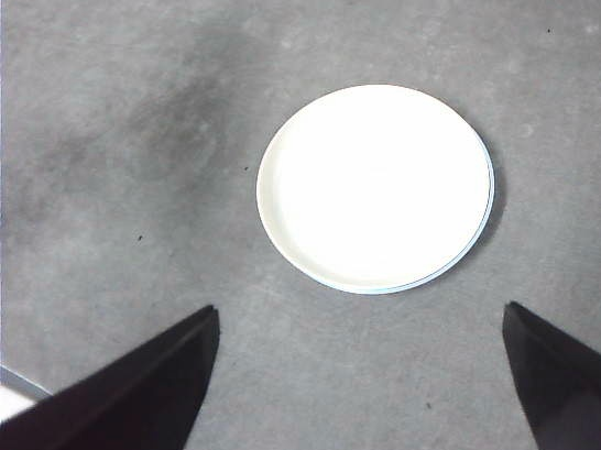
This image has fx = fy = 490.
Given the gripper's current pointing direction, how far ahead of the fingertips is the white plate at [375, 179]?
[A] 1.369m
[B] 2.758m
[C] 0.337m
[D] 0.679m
[C]

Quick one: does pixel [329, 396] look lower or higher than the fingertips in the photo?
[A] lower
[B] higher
[A]

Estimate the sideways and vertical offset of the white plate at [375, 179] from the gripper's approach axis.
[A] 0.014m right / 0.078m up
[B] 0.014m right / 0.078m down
[B]

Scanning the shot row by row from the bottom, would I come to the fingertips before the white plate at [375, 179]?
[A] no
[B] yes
[B]

